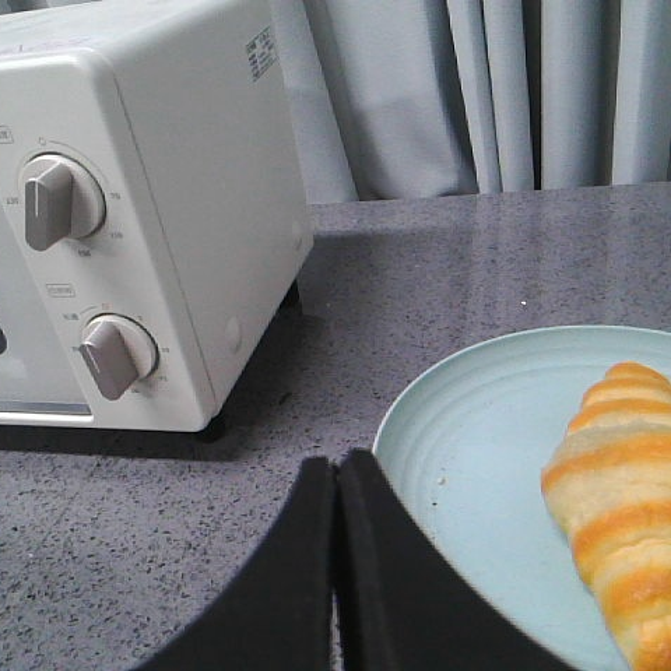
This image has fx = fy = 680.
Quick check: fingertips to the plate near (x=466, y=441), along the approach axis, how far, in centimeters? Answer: roughly 19.9 cm
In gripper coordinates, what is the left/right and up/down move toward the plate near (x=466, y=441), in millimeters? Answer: right by 64 mm, then down by 105 mm
